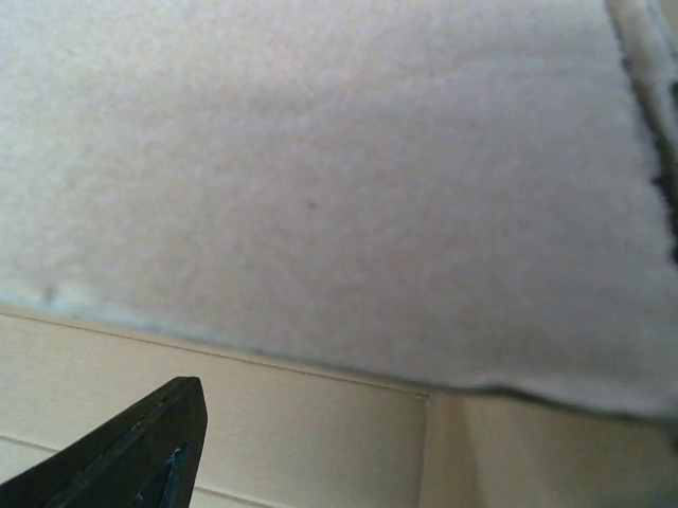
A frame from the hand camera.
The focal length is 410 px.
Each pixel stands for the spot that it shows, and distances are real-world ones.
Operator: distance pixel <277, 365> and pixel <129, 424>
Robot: 151 millimeters
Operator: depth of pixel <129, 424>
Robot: 71 millimeters
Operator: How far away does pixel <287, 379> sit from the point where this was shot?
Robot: 217 millimeters
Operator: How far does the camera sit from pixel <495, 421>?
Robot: 191 millimeters
